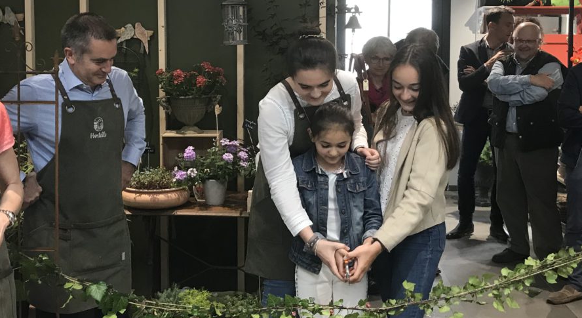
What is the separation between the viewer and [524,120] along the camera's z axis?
5.32m

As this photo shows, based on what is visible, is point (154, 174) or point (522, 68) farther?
point (522, 68)

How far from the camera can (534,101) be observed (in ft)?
17.3

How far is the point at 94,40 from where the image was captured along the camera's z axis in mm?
2835

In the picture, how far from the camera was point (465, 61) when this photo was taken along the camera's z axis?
20.5ft

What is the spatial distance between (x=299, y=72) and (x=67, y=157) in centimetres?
89

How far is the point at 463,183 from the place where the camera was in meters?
6.81

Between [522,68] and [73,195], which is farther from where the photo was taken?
[522,68]

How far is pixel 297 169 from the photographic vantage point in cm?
296

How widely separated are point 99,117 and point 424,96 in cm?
117

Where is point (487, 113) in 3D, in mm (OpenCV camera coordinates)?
(1500, -349, 6455)

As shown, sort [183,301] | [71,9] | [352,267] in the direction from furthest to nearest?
1. [71,9]
2. [183,301]
3. [352,267]

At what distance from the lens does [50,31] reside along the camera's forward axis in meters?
4.82

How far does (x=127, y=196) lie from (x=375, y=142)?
1589mm

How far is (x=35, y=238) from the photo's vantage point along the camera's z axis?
297cm

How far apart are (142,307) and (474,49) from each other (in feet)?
13.7

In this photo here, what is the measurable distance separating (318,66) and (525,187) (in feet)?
10.2

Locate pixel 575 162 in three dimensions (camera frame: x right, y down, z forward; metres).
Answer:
(1.70, 0.02, 5.07)

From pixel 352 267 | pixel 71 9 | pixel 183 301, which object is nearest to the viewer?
pixel 352 267

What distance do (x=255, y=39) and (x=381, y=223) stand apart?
2105mm

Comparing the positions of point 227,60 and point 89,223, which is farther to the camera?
point 227,60

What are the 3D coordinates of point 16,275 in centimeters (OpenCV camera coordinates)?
(-110, 47, 326)

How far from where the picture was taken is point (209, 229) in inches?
189
